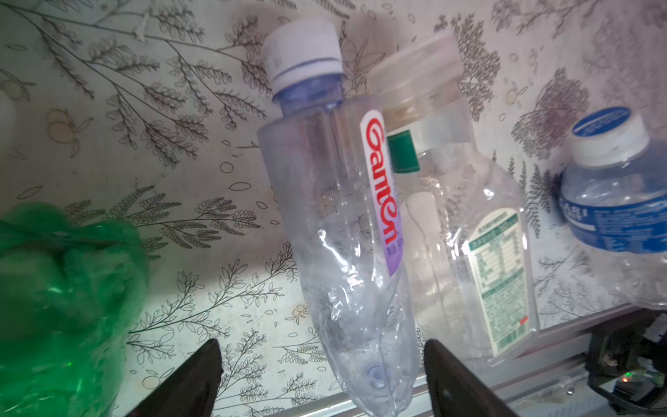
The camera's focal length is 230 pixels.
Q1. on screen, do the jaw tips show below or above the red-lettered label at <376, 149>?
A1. below

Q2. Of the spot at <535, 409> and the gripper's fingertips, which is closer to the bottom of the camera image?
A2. the spot at <535, 409>

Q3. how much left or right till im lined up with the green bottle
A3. left: 8.3 cm

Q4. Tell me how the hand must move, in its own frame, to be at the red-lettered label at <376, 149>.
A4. right: 2.1 cm, up: 6.9 cm, forward: 3.1 cm

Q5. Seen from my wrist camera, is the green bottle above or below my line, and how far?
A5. up: 3.8 cm

